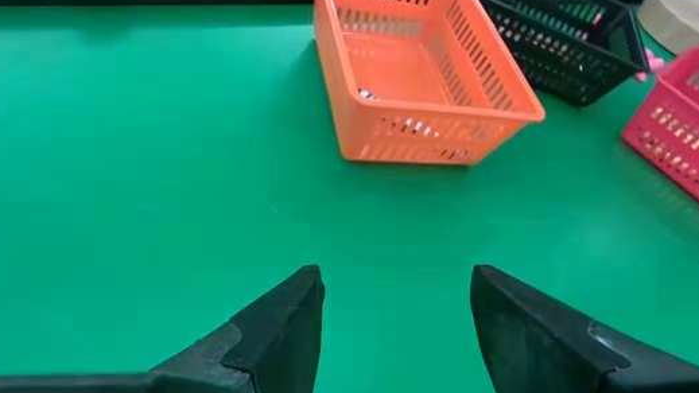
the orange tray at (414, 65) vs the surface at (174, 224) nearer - the surface at (174, 224)
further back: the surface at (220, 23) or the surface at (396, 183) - the surface at (220, 23)
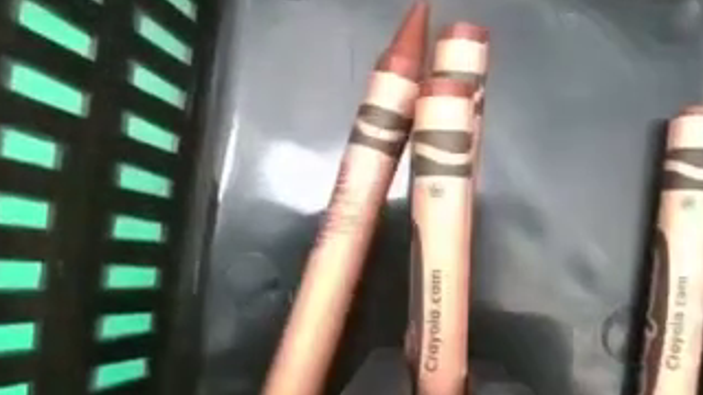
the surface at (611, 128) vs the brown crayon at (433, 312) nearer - the brown crayon at (433, 312)
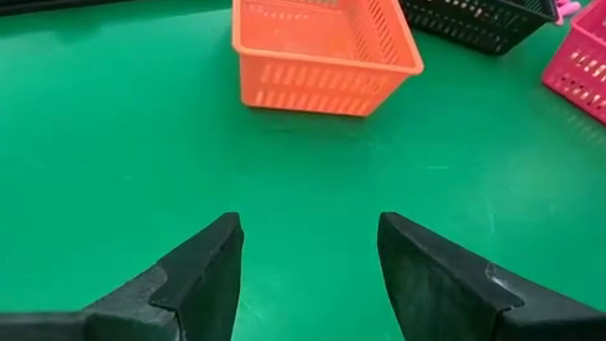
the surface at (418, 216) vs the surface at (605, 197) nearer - the surface at (418, 216)
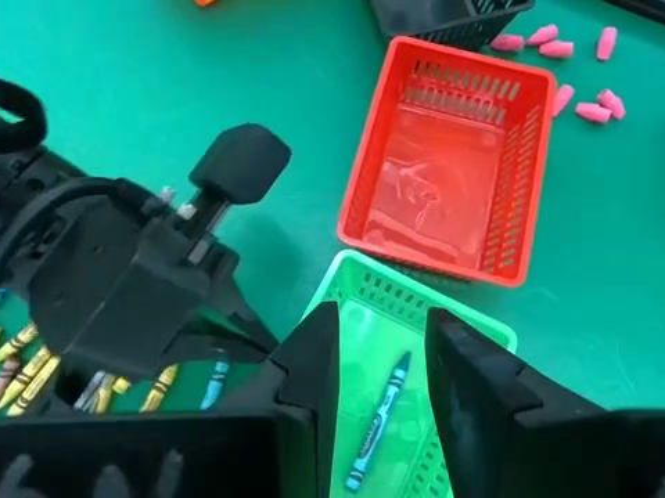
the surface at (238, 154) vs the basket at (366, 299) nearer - the surface at (238, 154)
